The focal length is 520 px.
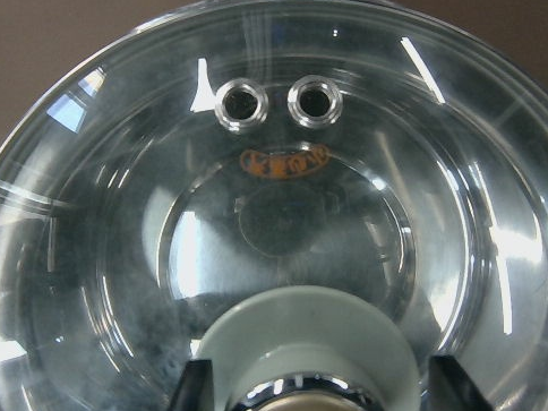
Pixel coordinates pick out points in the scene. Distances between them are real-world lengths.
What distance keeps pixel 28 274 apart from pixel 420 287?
0.162 metres

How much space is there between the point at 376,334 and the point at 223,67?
101 millimetres

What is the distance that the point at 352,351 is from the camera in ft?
0.484

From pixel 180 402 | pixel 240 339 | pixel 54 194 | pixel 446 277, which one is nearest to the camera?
pixel 180 402

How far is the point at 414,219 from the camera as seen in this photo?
0.750 feet

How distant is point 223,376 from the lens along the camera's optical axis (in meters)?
0.150

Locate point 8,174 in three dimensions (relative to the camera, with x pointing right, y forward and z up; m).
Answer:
(-0.085, 0.169, 0.010)

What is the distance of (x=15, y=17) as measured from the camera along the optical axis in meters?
0.287

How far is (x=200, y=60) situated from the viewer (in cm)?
17.5

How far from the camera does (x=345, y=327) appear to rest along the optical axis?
0.149m

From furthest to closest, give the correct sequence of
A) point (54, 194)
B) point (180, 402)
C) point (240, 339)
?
1. point (54, 194)
2. point (240, 339)
3. point (180, 402)

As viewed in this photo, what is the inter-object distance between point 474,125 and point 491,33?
139 millimetres

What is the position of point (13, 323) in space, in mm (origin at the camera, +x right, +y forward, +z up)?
(-93, 189, -42)

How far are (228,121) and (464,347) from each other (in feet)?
0.459

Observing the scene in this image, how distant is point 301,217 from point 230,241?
0.033 metres

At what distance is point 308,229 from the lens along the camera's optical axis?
0.231 metres

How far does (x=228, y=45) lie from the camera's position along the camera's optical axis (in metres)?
0.172

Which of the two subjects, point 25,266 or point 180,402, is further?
point 25,266

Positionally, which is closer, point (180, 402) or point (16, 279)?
point (180, 402)

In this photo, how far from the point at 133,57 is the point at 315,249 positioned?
11.4cm

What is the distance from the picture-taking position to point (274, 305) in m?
0.153

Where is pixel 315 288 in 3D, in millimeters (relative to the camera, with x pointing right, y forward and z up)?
(13, 165, -26)

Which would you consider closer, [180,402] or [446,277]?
[180,402]
